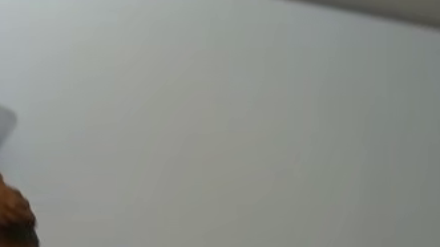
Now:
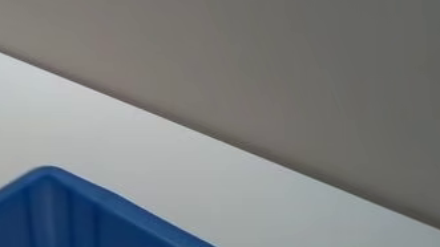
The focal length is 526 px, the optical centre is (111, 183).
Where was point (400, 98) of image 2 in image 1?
out of view
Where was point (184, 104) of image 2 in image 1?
out of view
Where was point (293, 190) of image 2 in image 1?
out of view
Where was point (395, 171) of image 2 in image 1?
out of view
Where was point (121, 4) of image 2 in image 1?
out of view
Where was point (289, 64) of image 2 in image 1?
out of view
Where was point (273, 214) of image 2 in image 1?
out of view
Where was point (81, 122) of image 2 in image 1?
out of view
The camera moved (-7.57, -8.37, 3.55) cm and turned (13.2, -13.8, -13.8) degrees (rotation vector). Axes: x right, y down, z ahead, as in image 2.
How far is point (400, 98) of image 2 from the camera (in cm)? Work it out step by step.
Same point in image 1: out of view, so can't triangulate
Estimated depth ≈ 38.7 cm
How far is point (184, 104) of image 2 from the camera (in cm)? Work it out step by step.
Same point in image 1: out of view, so can't triangulate
Estimated depth ≈ 50.9 cm
